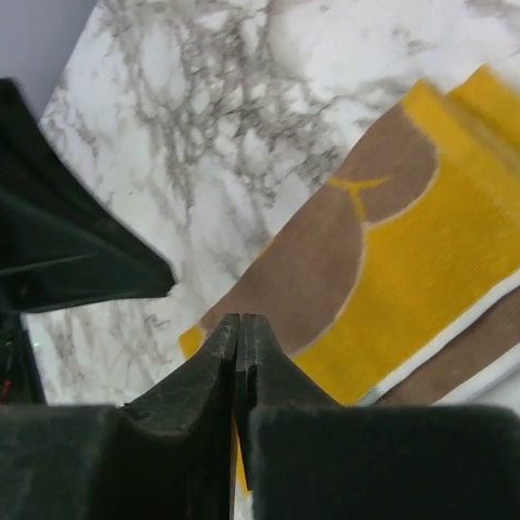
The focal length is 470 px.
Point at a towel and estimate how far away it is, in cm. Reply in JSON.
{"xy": [477, 230], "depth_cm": 21.7}
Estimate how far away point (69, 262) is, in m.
0.22
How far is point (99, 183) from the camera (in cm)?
50.1
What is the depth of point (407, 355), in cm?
23.2
